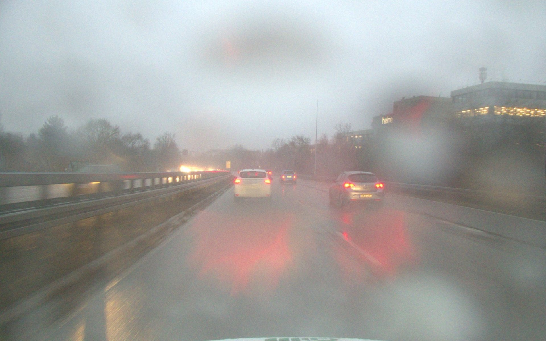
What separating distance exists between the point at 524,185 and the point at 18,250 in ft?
84.5

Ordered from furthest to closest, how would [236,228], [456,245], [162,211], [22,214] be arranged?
[236,228] > [162,211] > [456,245] > [22,214]

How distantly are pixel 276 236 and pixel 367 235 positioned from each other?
4.01 m

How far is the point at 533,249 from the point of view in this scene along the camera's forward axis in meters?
9.25

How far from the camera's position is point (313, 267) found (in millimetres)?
7293

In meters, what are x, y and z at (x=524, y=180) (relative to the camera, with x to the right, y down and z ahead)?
(13.83, 0.69, 25.72)

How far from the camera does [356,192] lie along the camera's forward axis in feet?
58.5

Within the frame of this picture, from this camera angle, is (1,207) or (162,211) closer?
(1,207)

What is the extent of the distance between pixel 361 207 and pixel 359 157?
6.01 ft

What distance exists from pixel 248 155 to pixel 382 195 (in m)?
5.85

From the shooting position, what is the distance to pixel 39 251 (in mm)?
7391

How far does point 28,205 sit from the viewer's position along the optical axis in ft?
26.5

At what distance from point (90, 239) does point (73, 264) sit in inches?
94.2

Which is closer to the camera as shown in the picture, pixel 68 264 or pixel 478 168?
pixel 68 264

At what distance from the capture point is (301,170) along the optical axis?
48.2 meters

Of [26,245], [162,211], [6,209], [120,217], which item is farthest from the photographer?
[162,211]

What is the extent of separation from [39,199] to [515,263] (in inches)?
320

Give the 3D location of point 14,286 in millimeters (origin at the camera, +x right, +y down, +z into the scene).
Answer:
(-3159, 1363, 5516)

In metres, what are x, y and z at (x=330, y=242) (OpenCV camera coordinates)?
(1.15, 1.53, 9.89)

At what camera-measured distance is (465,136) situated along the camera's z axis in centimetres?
2904

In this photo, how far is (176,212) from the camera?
594 inches

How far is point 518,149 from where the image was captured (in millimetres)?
24563

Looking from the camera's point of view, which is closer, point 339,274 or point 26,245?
point 339,274
